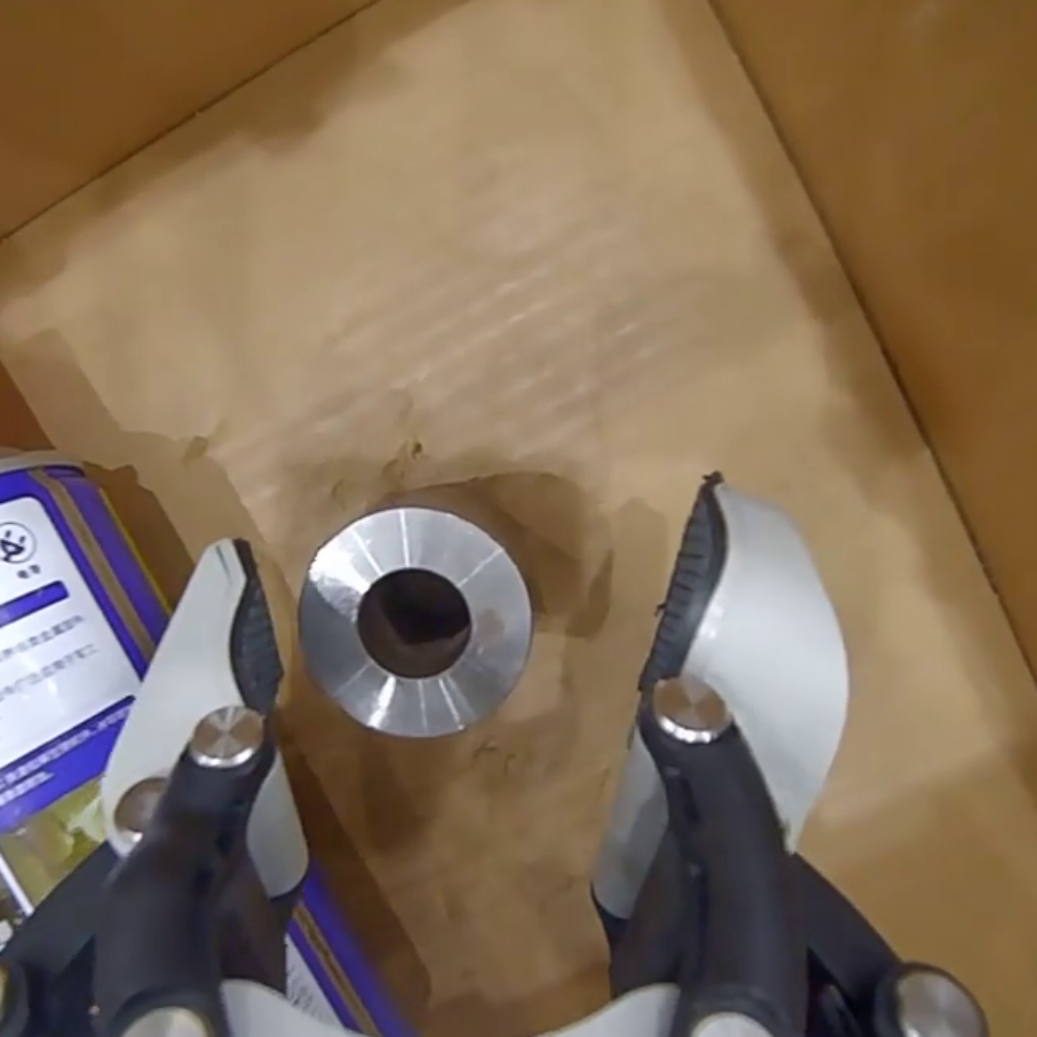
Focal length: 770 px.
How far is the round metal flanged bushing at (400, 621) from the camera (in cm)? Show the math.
Physical span ≈ 3.7 cm
Endpoints: (300, 621), (532, 621)
Apparent span = 532 - 300 = 232 px
Distance = focal length · physical span / apparent span = 770 · 3.7 / 232 = 12.3 cm
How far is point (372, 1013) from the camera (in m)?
0.146
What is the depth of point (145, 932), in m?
0.068
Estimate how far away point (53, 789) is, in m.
0.119
